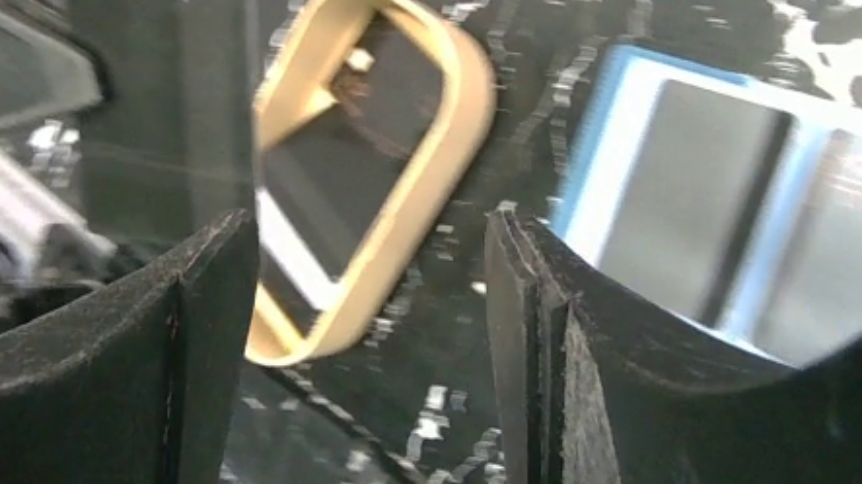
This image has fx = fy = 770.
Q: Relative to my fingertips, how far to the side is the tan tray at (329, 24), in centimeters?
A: left 2.9
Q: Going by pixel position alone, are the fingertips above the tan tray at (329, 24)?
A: no
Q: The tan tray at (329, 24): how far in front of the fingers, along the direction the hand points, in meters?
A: 0.205
